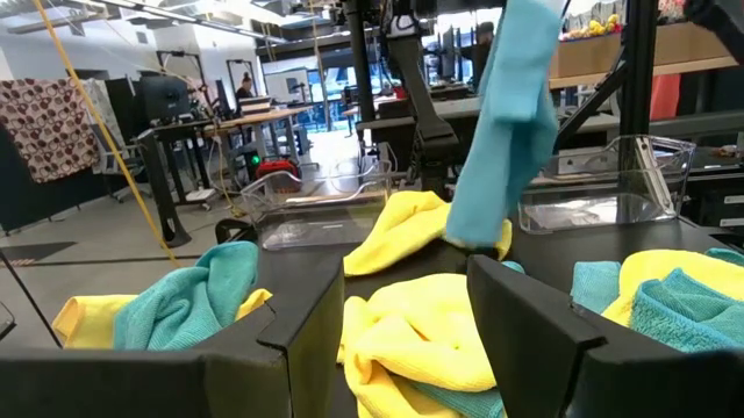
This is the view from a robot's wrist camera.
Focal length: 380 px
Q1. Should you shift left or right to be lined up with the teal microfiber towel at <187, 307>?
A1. left

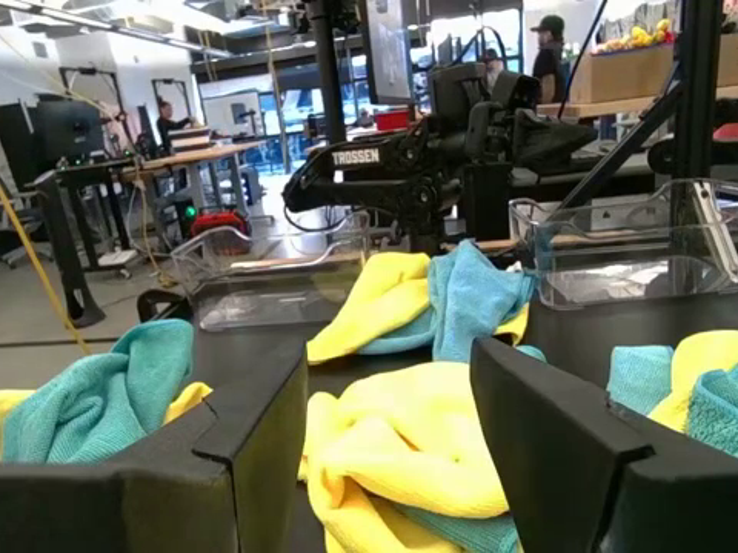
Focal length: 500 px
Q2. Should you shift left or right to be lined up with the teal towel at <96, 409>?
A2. left

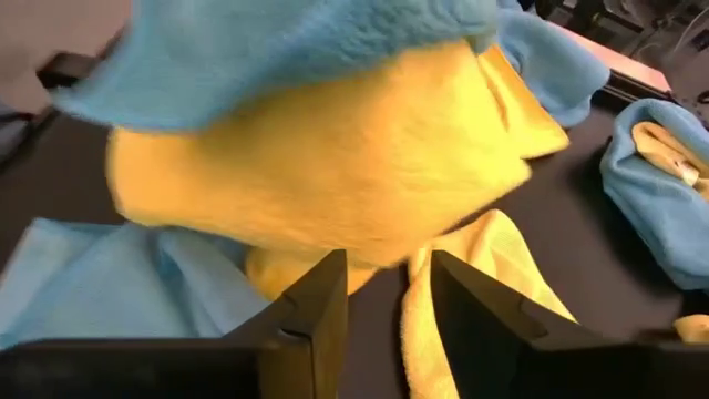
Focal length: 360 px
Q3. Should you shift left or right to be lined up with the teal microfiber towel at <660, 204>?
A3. right

